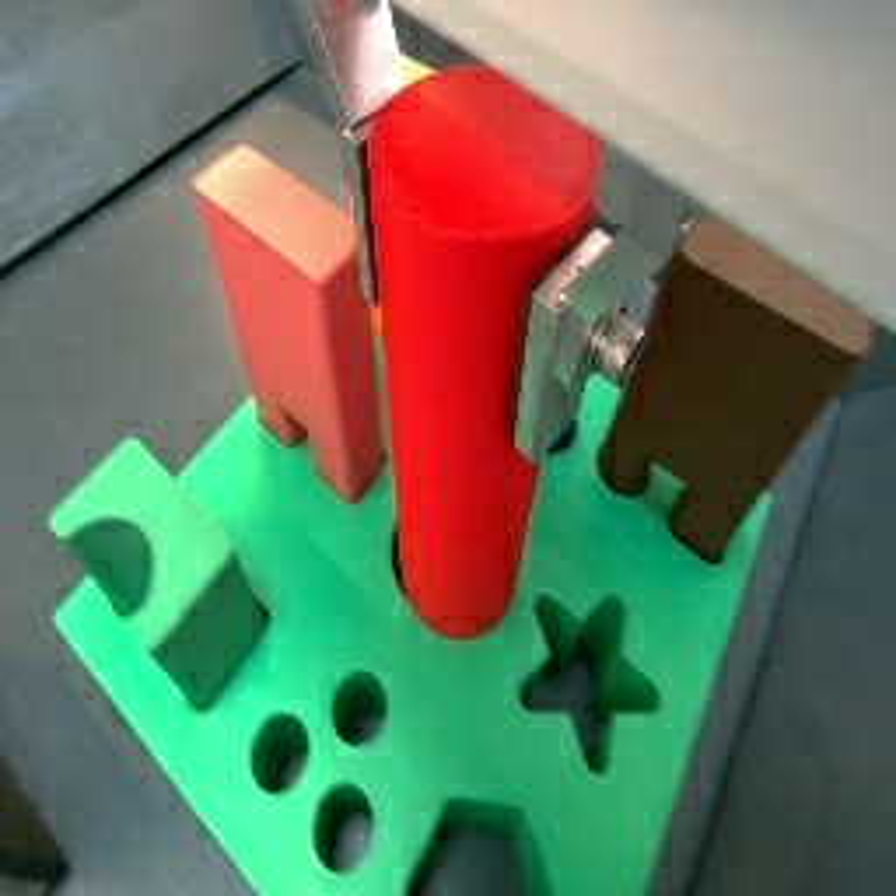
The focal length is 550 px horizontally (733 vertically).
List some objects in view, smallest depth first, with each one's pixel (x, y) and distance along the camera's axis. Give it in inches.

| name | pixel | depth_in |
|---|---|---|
| pink block | [285, 257] | 6.9 |
| brown block | [743, 348] | 7.1 |
| green block | [155, 554] | 7.2 |
| green block | [341, 754] | 8.0 |

